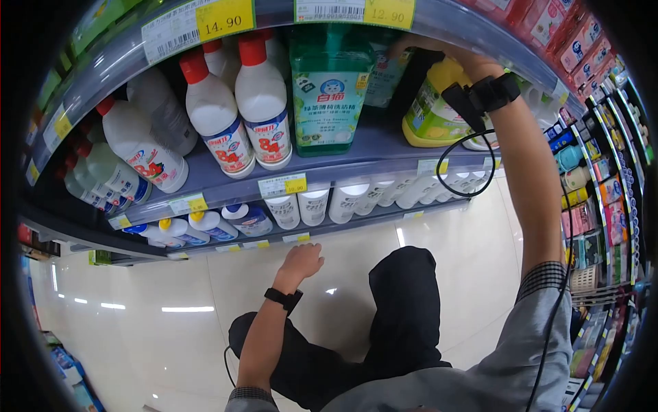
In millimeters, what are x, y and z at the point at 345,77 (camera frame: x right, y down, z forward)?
(7, -152, 201)

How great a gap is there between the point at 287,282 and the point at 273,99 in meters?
0.327

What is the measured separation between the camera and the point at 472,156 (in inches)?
17.62

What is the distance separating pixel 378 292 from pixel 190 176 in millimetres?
484

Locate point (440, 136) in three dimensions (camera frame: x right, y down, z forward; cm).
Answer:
(18.9, -14.3, 34.3)

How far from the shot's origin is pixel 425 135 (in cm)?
34.6

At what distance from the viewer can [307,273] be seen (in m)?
0.431

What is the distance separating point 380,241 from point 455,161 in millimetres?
473

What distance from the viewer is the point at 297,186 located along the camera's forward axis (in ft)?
1.185

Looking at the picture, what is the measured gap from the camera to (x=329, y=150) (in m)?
0.354

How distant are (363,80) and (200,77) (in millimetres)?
183

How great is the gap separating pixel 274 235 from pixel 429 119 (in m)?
0.509

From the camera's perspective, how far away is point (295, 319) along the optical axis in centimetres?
68.7

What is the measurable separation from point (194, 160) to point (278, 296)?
314mm

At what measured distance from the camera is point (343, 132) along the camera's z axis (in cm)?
30.2

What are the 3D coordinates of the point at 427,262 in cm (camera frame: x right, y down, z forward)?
(21.8, 12.3, 48.1)

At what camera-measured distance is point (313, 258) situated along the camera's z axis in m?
0.475

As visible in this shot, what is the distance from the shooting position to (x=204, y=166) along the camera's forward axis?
32.6 centimetres
